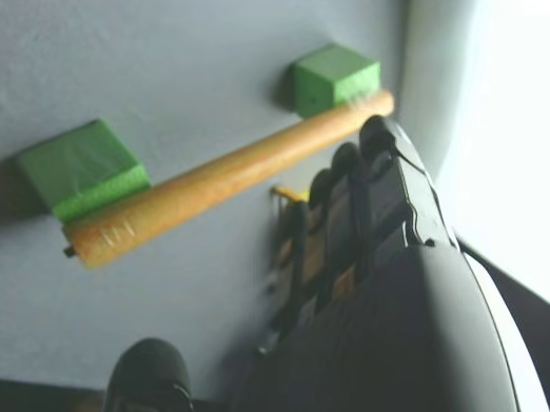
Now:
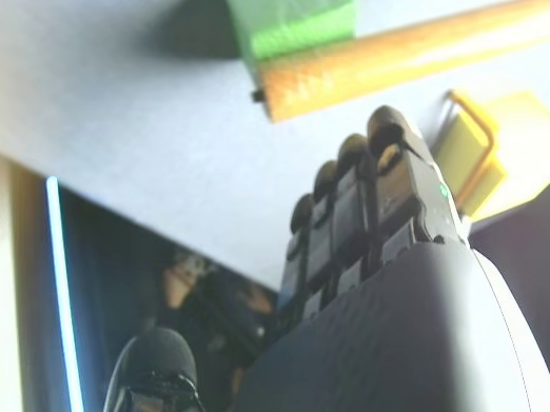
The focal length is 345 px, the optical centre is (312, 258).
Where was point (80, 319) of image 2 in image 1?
out of view
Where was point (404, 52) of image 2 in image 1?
[193, 191]
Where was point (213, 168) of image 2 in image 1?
[61, 304]
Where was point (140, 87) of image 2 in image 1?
out of view
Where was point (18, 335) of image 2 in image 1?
out of view
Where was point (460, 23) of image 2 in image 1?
[234, 161]
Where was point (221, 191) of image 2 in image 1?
[78, 321]
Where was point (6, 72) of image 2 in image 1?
out of view
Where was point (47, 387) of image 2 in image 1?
out of view
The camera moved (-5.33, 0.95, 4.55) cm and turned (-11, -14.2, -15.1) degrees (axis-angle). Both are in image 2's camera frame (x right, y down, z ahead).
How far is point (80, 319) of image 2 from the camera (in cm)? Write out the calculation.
Same point in image 1: out of view, so can't triangulate
Estimated depth ≈ 49.1 cm
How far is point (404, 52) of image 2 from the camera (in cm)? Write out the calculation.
Same point in image 1: (193, 191)
Lens distortion: small
With the camera's turn undone = (193, 191) rotated by (11, 14.2, 15.1) degrees = (308, 105)
Parallax in x = 308 - 404 = -96 px
Pixels from centre = 308 - 312 = -4 px
Depth = (focal length * move right - pixels from centre * move ahead) / parallax = (345 * (-5.33) - (-4) * 4.55) / (-96) = (-1838.85 - (-18.2)) / (-96) = -1820.65 / (-96) = 19.0 cm
